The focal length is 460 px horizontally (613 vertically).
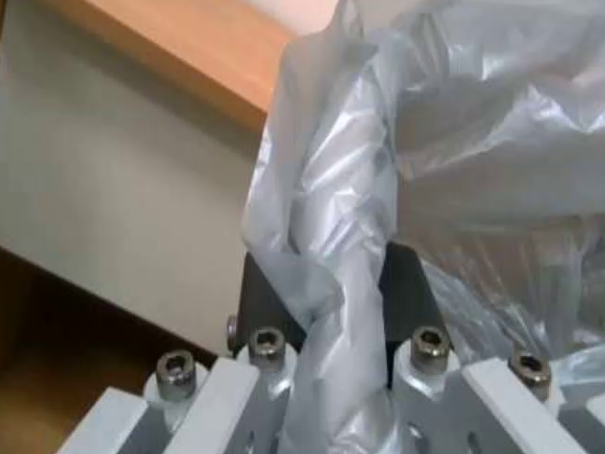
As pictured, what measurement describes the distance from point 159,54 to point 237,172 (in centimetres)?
7.8

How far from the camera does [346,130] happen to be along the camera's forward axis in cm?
13.6

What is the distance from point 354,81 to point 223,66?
0.19 metres

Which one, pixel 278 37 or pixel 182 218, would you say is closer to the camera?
pixel 182 218

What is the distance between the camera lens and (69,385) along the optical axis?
538 millimetres

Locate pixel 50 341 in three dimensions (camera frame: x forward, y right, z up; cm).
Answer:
(56.4, -32.2, -11.0)

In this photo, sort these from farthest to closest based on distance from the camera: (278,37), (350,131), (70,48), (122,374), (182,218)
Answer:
(122,374) → (278,37) → (182,218) → (70,48) → (350,131)

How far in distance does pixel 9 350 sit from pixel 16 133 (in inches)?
11.93

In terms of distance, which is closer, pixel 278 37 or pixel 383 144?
pixel 383 144

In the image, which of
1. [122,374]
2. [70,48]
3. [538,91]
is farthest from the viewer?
[122,374]

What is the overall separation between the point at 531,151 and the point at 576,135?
0.047 feet

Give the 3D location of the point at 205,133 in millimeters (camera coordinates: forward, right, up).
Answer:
(303, -65, 47)

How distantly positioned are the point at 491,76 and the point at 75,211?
0.927ft

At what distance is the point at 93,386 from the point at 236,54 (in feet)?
1.27

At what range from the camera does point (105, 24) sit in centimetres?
26.3

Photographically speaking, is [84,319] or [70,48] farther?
[84,319]

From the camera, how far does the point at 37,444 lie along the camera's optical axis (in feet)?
1.56

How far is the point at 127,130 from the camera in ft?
0.99

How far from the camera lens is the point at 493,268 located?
0.18m

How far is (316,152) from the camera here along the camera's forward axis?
134 millimetres

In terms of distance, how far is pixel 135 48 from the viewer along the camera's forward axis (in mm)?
268

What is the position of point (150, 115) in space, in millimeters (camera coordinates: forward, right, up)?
(298, -101, 56)

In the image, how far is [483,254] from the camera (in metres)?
0.18
